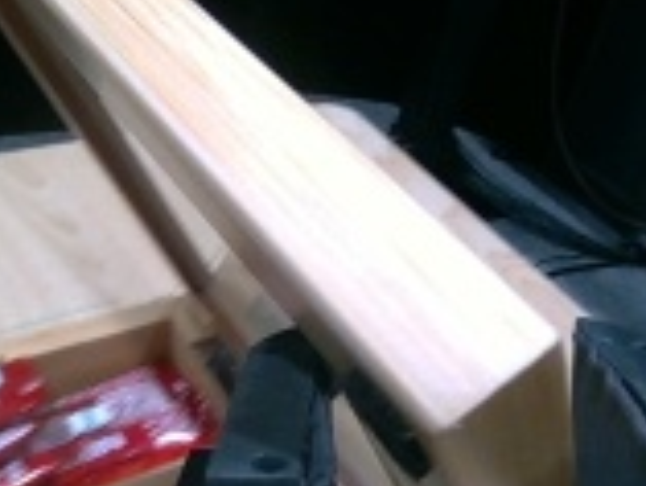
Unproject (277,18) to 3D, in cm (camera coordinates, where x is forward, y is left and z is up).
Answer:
(156.0, 7.3, 37.5)

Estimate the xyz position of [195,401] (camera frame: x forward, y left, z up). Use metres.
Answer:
(0.346, 0.049, -0.062)

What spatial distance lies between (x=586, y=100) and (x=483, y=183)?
10.69 inches

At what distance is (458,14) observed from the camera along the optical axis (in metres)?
1.590

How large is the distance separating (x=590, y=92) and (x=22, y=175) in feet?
4.237

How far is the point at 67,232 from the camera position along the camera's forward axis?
511 millimetres

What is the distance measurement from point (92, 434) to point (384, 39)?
145.3cm

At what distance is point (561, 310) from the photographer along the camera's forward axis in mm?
530

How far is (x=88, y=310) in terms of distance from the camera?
46.2cm

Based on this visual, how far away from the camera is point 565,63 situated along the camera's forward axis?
1.631m

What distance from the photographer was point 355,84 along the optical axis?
5.675ft

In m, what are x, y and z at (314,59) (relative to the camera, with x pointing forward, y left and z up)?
(1.654, 0.012, 0.326)

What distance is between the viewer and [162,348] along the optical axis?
1.197 ft

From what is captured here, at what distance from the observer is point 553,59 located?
5.299 feet

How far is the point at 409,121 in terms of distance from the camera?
1.747 metres

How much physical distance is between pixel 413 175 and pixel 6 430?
0.382m
